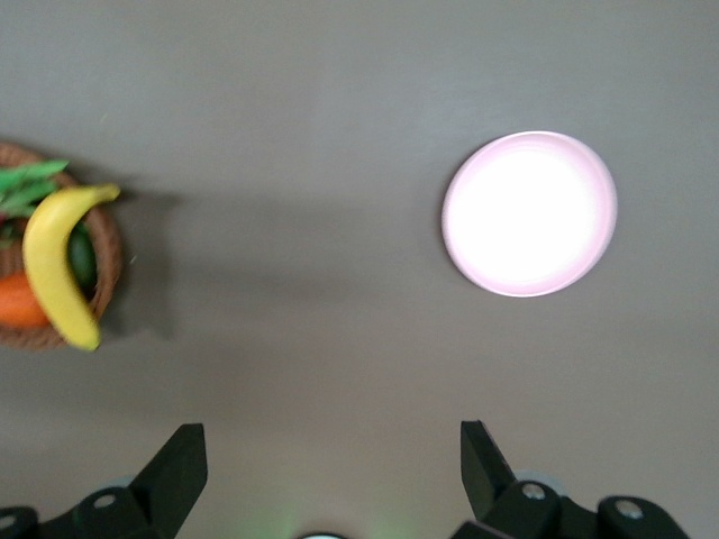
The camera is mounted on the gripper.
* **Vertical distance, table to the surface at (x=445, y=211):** 2 centimetres.
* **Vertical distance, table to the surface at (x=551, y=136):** 2 centimetres.
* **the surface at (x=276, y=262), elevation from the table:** 0 centimetres.
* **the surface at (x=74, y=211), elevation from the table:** 9 centimetres.
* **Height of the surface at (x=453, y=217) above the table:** 2 centimetres.
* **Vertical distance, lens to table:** 54 centimetres.
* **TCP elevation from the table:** 40 centimetres.
